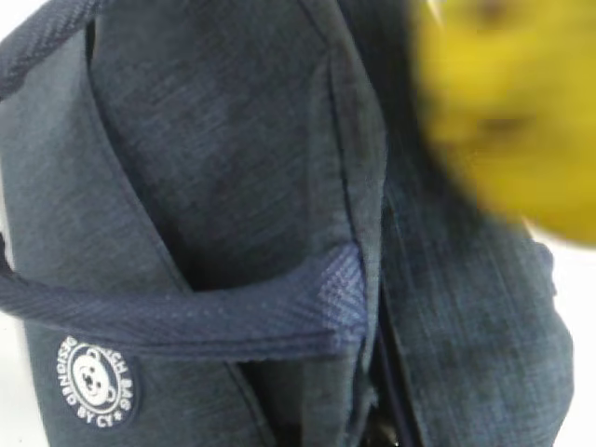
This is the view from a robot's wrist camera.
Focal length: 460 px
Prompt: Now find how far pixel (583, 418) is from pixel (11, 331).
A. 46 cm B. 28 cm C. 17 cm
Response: A

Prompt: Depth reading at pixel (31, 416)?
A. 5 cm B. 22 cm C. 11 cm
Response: B

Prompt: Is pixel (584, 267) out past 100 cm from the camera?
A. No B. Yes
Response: A

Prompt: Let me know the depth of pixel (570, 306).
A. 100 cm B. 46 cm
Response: B

